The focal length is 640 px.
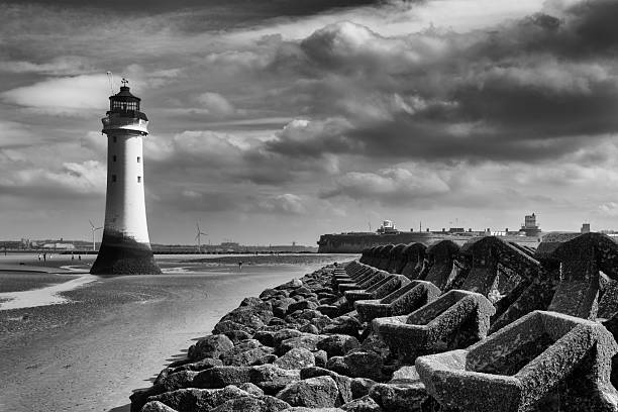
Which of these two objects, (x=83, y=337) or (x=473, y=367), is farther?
(x=83, y=337)

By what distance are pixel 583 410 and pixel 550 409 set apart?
0.65 ft

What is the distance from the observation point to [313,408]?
16.3ft

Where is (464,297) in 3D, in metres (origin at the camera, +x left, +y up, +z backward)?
(-1.43, -0.85, -5.95)

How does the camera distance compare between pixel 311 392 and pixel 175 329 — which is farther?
pixel 175 329

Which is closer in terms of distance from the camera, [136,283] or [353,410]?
[353,410]

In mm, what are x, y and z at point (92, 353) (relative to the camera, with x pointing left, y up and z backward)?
(4272, -2918, -12688)

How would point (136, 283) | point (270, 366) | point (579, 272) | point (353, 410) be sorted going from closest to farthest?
point (353, 410) < point (579, 272) < point (270, 366) < point (136, 283)

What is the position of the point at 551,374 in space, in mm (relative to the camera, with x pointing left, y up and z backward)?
(-1444, -999, -3824)

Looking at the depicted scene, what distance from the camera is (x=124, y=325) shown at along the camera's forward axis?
672 inches

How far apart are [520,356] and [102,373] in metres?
8.02

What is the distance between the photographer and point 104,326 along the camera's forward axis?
55.9 ft

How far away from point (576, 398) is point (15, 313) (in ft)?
67.5

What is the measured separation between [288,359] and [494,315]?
7.23 feet

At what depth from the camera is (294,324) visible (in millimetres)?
10656

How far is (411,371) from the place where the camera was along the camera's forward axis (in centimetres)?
557

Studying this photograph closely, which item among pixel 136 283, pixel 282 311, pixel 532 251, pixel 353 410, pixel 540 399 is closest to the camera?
pixel 540 399

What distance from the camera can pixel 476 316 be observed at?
5719mm

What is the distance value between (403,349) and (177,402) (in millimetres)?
2176

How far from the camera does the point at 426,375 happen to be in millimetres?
4129

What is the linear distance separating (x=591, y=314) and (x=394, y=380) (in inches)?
66.5

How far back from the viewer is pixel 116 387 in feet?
31.2

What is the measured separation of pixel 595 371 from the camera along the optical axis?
3912 mm
